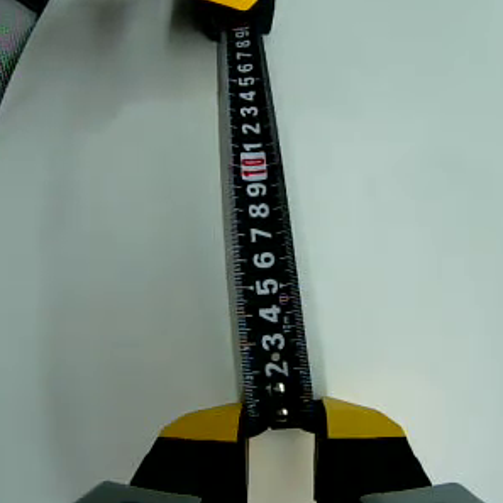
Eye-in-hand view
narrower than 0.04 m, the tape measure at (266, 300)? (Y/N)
Y
